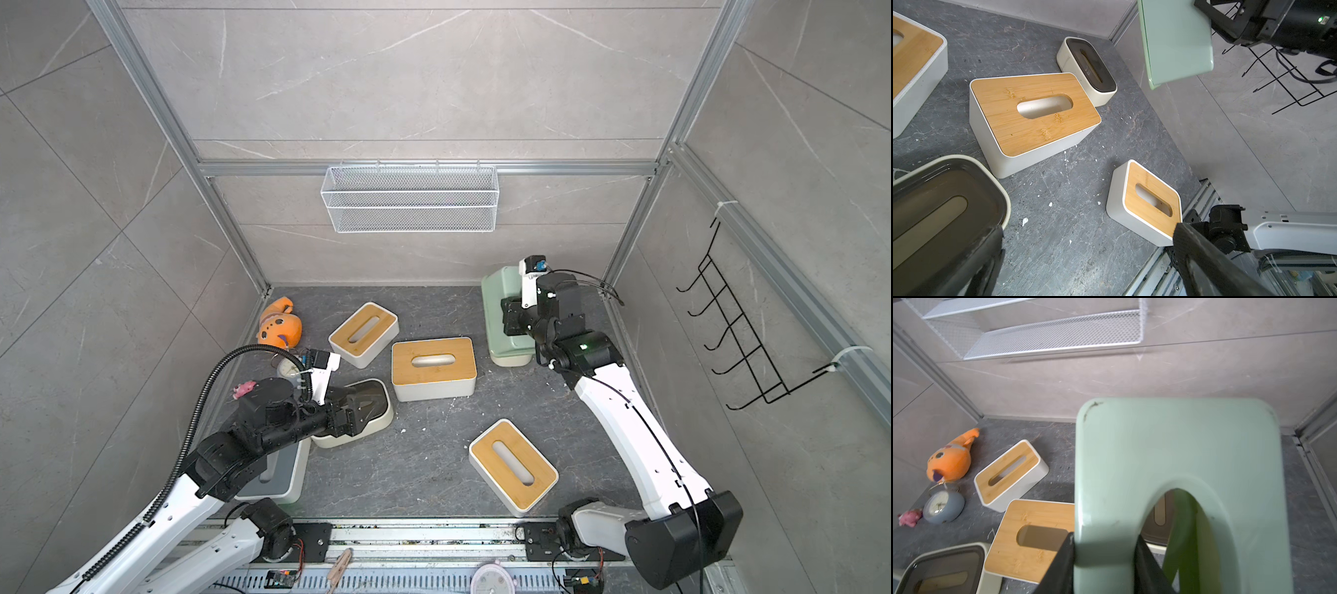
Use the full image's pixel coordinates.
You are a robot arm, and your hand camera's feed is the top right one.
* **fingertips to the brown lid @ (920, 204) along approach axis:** 0.08 m
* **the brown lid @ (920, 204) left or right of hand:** left
